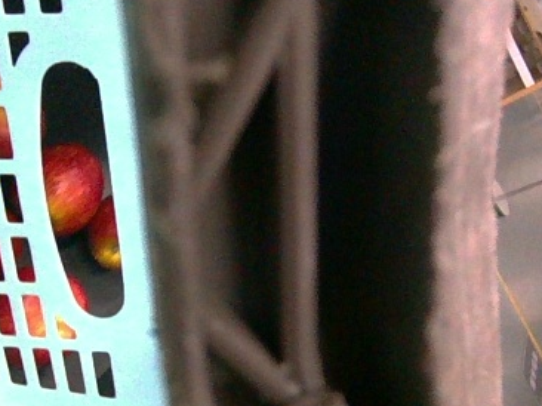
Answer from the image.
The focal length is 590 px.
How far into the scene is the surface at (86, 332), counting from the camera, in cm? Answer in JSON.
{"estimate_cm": 26.2}

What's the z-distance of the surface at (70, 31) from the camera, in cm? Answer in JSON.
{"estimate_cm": 23.2}

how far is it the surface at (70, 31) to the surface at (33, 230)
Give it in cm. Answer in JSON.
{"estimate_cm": 8.5}

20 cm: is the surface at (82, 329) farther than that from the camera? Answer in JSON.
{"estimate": true}

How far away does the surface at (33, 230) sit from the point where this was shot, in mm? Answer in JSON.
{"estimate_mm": 258}

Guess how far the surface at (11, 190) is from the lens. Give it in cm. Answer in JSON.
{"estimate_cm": 26.0}

